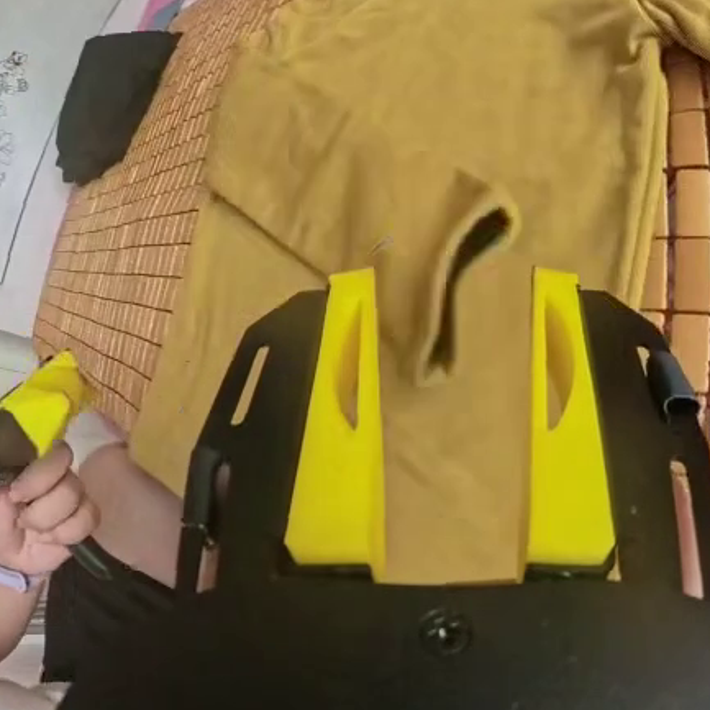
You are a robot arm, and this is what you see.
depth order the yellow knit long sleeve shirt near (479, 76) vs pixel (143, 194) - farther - Pixel (143, 194).
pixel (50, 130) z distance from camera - 93.9 cm.
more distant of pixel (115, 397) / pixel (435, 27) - Pixel (115, 397).
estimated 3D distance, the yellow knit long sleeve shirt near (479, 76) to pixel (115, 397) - 55.3 cm.
